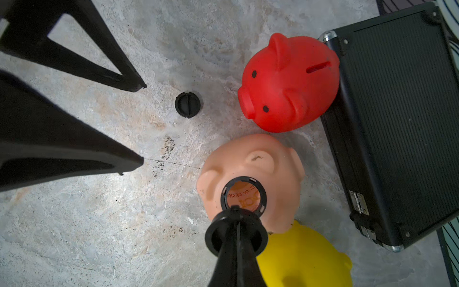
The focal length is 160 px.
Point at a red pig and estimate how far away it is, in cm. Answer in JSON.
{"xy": [287, 92], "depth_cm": 16.0}
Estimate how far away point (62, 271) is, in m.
0.21
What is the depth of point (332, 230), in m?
0.27
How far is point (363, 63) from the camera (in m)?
0.22
